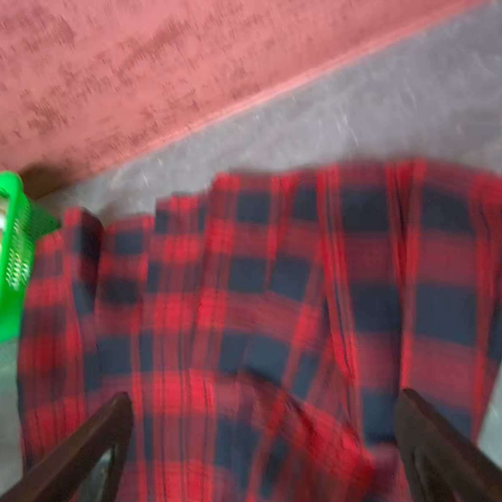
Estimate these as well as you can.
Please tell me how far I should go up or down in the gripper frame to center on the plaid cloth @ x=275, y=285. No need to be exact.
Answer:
Go 9 cm down.
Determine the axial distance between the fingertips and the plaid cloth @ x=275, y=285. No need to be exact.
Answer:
19 cm or so.
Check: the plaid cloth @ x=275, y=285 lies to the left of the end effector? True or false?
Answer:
false
